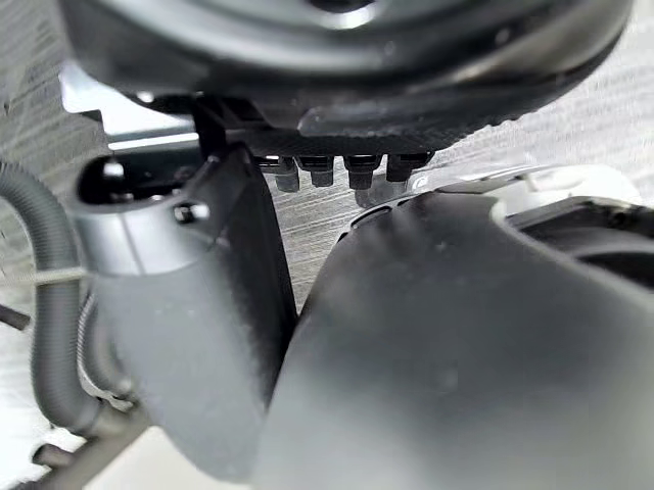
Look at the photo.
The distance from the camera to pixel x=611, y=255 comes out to 3.9 in.
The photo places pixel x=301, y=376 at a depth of 2.6 in.
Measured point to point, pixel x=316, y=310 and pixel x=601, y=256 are 3.8 in apart.
